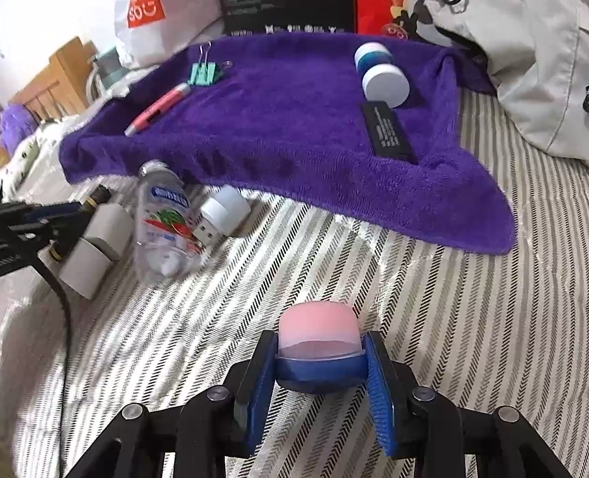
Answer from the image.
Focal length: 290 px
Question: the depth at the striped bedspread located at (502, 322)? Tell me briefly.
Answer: Estimated at 11.4 centimeters.

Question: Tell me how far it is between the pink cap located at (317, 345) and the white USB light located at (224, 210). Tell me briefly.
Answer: Best guess: 8.9 centimeters.

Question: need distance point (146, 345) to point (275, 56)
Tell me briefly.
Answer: Straight line: 31.1 centimeters.

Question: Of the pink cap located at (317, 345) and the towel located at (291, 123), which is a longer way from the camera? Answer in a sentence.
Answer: That would be the towel.

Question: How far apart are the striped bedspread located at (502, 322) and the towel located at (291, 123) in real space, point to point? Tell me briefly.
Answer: ~19.6 centimeters

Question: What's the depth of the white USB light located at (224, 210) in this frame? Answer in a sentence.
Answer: That's 15.4 centimeters.

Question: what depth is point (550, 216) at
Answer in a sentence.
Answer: The camera is 13.9 centimeters from point (550, 216).

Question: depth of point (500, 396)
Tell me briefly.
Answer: Close to 9.4 centimeters.

